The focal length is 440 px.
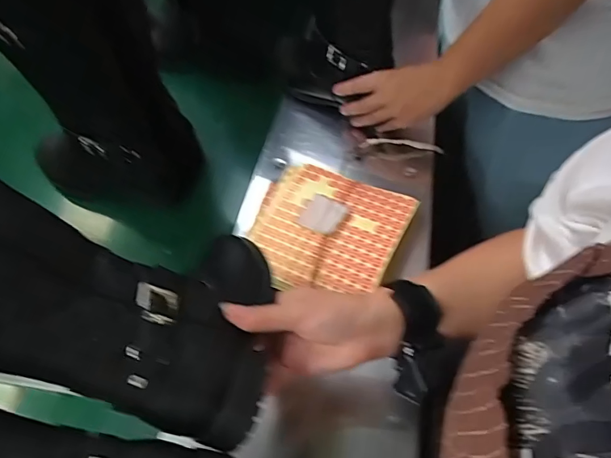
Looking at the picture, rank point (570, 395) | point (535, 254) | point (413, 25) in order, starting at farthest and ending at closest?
point (413, 25) → point (535, 254) → point (570, 395)

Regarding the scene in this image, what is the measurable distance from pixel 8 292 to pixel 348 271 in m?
0.32

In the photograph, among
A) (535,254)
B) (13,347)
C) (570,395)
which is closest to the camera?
(570,395)

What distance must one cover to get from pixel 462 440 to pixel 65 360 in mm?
237

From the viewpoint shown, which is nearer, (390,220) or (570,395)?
(570,395)

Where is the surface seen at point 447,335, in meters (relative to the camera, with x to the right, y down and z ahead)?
(0.122, 0.092, 0.372)

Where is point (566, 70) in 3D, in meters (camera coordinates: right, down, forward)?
(0.315, -0.192, 0.514)

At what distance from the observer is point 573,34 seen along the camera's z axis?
1.575 ft

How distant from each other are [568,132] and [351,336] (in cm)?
45.4

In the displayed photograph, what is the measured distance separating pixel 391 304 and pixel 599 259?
0.16 m

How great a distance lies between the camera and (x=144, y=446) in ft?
0.90

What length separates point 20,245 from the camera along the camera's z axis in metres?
0.26

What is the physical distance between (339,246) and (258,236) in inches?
3.86

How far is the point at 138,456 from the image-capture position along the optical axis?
27.0 cm

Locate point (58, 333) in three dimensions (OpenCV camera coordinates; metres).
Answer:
(-0.142, 0.060, 0.263)

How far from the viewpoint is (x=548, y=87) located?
0.53 meters

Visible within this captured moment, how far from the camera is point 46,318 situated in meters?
0.26

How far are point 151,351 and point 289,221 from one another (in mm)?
273

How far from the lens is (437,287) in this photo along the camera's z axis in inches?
15.03

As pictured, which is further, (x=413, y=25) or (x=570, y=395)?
(x=413, y=25)

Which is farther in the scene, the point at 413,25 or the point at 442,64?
the point at 413,25

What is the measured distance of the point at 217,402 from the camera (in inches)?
11.78

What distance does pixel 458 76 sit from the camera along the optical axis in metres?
0.53
